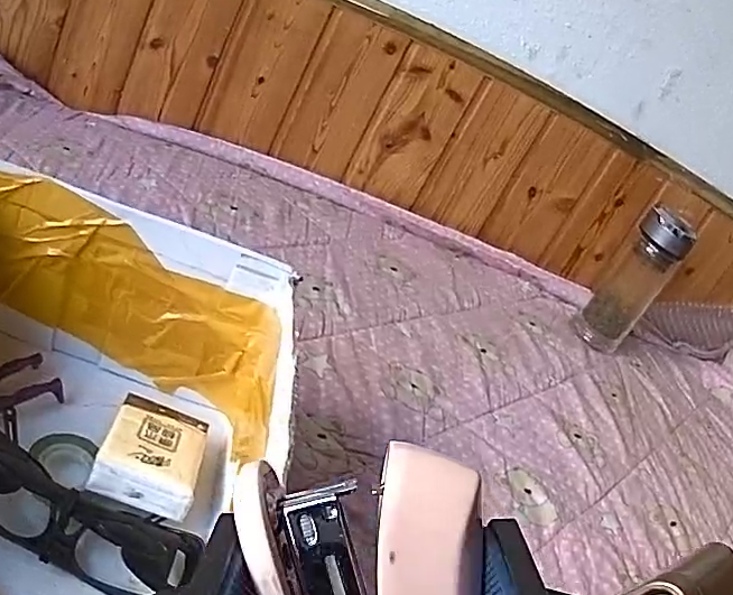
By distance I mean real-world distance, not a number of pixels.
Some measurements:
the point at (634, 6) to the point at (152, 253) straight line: 622 mm
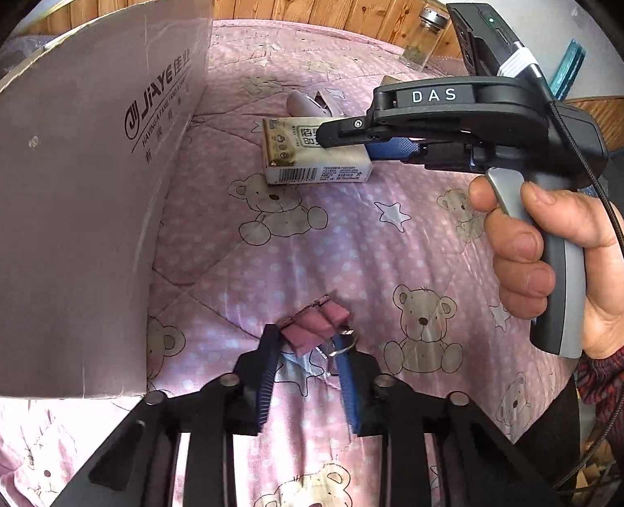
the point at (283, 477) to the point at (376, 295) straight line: 115 mm
